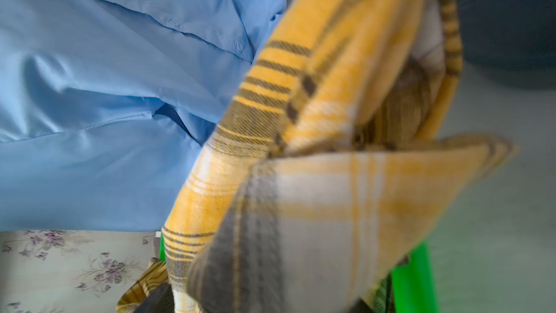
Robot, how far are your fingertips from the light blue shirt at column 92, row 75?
21.5 cm

